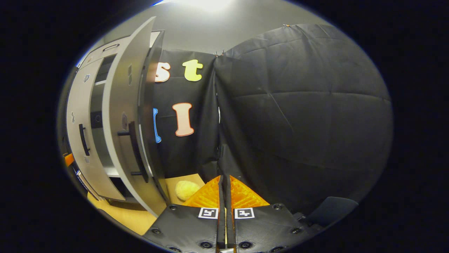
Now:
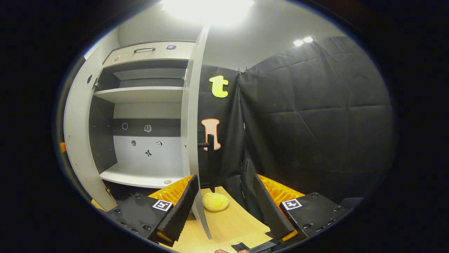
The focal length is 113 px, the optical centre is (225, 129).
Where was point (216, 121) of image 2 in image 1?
[189, 106]
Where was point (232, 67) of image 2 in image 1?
[209, 51]
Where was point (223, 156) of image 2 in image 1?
[198, 141]
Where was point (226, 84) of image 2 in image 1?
[200, 68]
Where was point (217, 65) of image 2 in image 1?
[192, 50]
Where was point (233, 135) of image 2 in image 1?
[207, 120]
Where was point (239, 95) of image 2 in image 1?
[214, 78]
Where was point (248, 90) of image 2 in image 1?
[222, 73]
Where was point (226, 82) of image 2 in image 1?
[201, 66]
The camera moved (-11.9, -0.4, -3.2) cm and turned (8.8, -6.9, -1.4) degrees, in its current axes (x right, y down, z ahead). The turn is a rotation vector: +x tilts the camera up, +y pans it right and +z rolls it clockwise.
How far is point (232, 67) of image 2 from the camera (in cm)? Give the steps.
Same point in image 1: (209, 51)
Lens distortion: too large to triangulate
Depth by eye ≈ 116.5 cm
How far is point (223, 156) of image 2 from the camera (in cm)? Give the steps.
Same point in image 1: (198, 141)
Lens distortion: too large to triangulate
Depth by eye ≈ 105.6 cm
